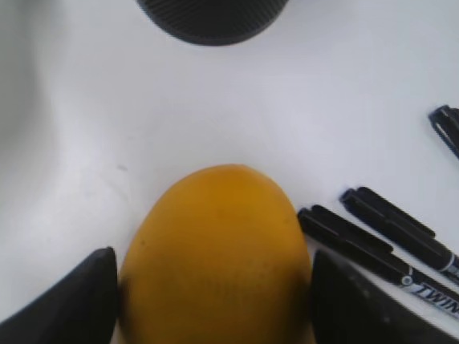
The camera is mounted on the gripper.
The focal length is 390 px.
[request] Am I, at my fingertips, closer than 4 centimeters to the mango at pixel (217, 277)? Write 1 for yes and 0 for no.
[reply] 1
